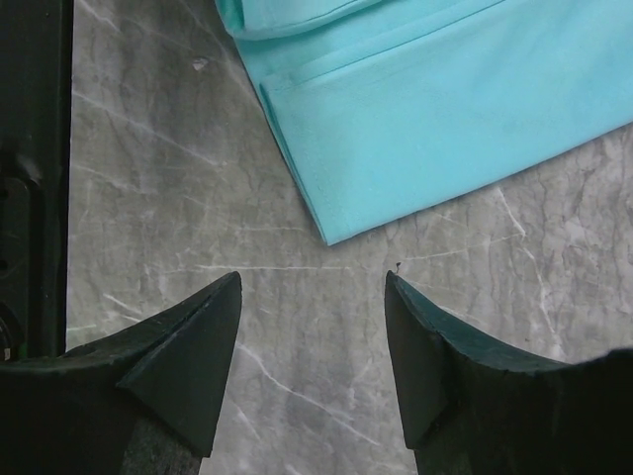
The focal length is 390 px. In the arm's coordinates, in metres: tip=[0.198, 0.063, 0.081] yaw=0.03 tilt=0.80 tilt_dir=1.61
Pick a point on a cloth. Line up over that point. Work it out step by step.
Cloth: pixel (403, 104)
Where the gripper would land: (318, 257)
Error right in the image ≈ 0.048 m
Error up in the image ≈ 0.086 m
Image right, in the arm's axes = (cos(yaw), sin(yaw)) = (cos(0.03), sin(0.03)) = (1.000, 0.030)
Image up, in the arm's axes = (-sin(yaw), cos(yaw)) = (-0.030, 1.000)
Move = error right * image right + error up * image up = 0.048 * (1.000, 0.030) + 0.086 * (-0.030, 1.000) = (0.045, 0.087) m
Target = tip + move = (0.198, 0.063) + (0.045, 0.087) = (0.243, 0.150) m
Distance to move = sqrt(0.045^2 + 0.087^2) = 0.098 m
Lined up to begin with (within 0.02 m)? 0.098 >= 0.02, so no
